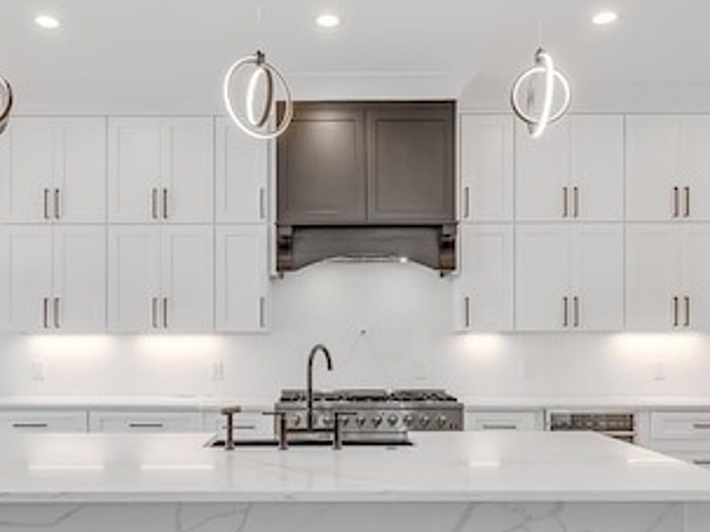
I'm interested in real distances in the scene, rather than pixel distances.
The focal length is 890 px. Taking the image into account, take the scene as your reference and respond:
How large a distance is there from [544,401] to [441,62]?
6.60ft

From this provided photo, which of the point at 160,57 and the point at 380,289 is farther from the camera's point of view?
the point at 380,289

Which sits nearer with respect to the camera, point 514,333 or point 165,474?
point 165,474

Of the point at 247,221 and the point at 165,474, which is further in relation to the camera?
the point at 247,221

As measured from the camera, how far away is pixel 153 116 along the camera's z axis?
5466 millimetres

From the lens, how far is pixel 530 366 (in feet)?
18.7

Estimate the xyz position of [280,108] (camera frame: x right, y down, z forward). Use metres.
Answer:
(-0.44, -0.89, 5.20)

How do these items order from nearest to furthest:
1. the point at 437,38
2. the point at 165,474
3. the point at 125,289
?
the point at 165,474, the point at 437,38, the point at 125,289

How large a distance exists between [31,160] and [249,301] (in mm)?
1590

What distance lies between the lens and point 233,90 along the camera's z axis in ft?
17.9

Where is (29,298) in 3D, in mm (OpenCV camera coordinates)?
(-1994, 203, 5369)

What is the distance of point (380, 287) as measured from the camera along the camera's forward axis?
5706 mm

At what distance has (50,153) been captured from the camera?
5.44 metres

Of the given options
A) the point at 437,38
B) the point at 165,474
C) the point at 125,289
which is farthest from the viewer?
the point at 125,289

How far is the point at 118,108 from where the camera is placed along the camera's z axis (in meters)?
5.44

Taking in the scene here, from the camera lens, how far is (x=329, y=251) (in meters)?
5.43

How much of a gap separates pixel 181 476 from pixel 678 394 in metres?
4.24

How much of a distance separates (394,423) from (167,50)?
2290mm

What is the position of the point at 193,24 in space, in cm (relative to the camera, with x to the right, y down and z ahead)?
(-76, -113, 426)

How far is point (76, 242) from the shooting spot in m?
5.39

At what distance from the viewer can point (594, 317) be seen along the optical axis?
17.8 feet

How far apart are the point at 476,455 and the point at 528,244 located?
9.71ft

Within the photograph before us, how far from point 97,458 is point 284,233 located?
2.93 metres
